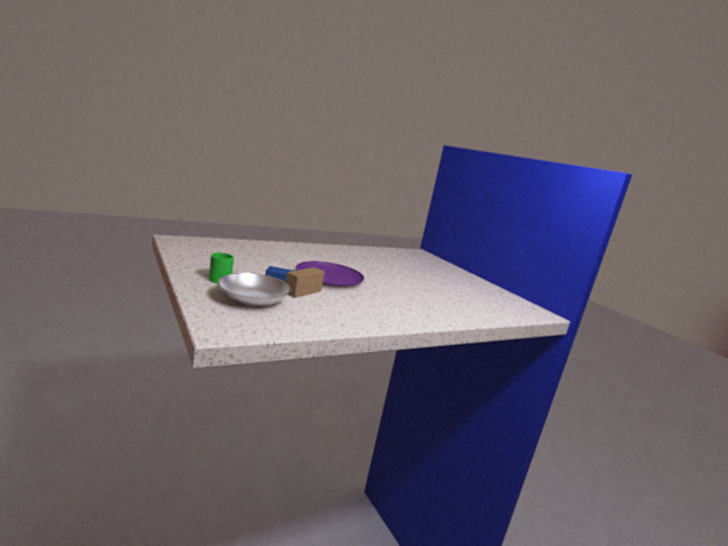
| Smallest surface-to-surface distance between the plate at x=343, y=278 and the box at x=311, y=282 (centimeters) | 1.0 cm |
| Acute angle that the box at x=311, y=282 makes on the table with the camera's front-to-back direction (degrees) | 32 deg |
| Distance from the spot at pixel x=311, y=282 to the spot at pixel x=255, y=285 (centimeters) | 9.7 cm |
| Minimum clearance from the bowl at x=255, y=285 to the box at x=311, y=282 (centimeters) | 1.1 cm |
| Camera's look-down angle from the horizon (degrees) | 16 deg |
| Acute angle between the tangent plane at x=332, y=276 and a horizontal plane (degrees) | 2 deg |
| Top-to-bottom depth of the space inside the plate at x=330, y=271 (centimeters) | 1.1 cm |
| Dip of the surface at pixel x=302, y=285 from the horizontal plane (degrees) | 90 deg |
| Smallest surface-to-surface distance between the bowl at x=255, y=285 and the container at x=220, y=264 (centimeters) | 2.1 cm |
